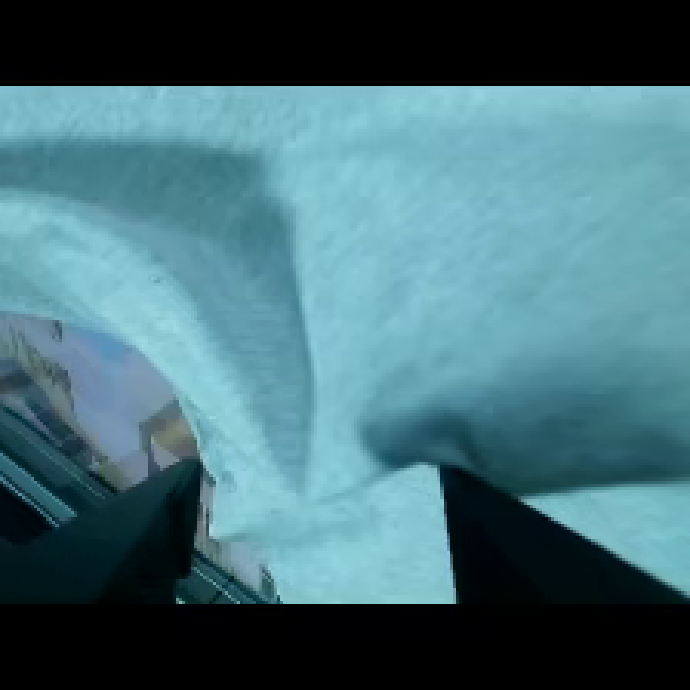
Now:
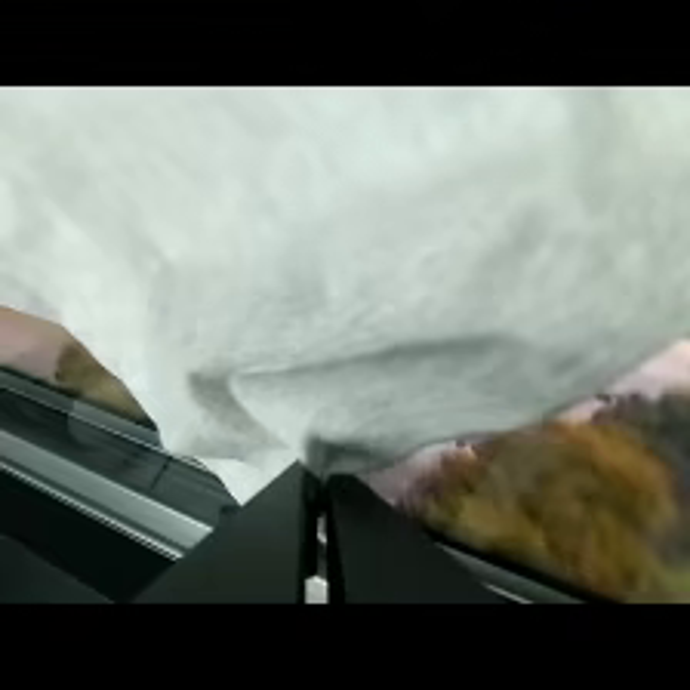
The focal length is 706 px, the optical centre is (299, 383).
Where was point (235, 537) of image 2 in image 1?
on the gripper
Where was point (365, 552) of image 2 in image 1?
on the gripper
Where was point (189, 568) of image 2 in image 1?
on the gripper
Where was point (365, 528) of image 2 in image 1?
on the gripper
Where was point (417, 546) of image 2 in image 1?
on the gripper
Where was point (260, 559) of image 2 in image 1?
on the gripper
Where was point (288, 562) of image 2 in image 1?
on the gripper
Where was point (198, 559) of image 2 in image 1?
on the gripper
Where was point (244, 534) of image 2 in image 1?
on the gripper
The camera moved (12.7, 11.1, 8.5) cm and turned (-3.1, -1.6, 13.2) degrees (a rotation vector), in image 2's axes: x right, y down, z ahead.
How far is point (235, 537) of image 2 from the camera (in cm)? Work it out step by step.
Same point in image 1: it moves with the camera, so can't triangulate
Depth ≈ 11.3 cm
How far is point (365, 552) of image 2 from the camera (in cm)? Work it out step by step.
Same point in image 1: it moves with the camera, so can't triangulate
Depth ≈ 11.8 cm
